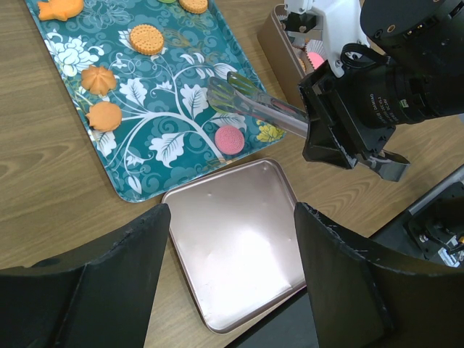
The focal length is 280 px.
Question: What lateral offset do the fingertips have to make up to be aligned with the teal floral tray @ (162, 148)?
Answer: 9.2 cm to the left.

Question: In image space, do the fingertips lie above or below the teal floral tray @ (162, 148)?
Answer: Below.

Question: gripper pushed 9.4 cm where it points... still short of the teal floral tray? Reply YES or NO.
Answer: YES.

